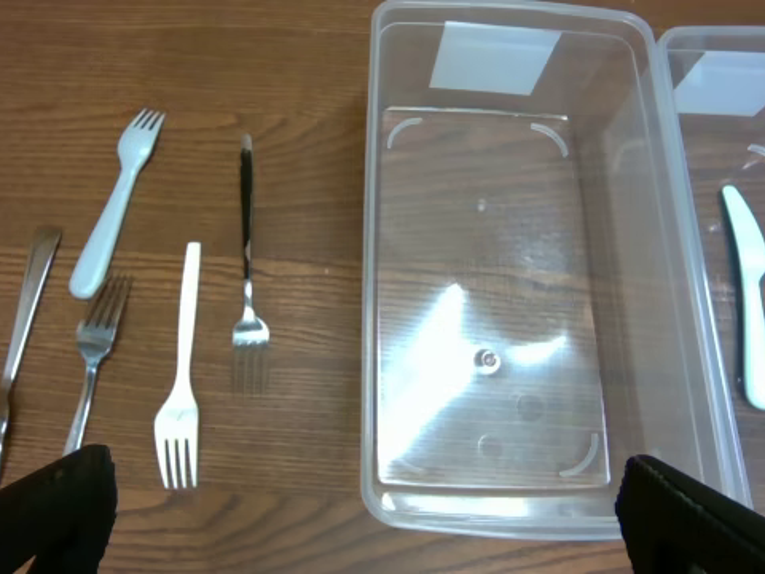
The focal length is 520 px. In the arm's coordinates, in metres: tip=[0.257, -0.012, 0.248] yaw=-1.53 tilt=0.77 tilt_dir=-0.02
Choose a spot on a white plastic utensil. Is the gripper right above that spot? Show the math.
White plastic utensil: at (753, 252)
Where the gripper would land: (342, 462)
Error right in the picture ≈ 0.308 m
Error up in the picture ≈ 0.154 m
Picture right, in the arm's axes = (cos(yaw), sin(yaw)) = (cos(-1.53), sin(-1.53)) = (0.041, -0.999)
Picture up, in the arm's axes = (-sin(yaw), cos(yaw)) = (0.999, 0.041)
Move = error right * picture right + error up * picture up = 0.308 * (0.041, -0.999) + 0.154 * (0.999, 0.041) = (0.166, -0.301) m
Target = tip + move = (0.257, -0.012) + (0.166, -0.301) = (0.423, -0.313) m
Distance to move = sqrt(0.166^2 + (-0.301)^2) = 0.344 m
Lined up (within 0.02 m)? 0.344 >= 0.02, so no
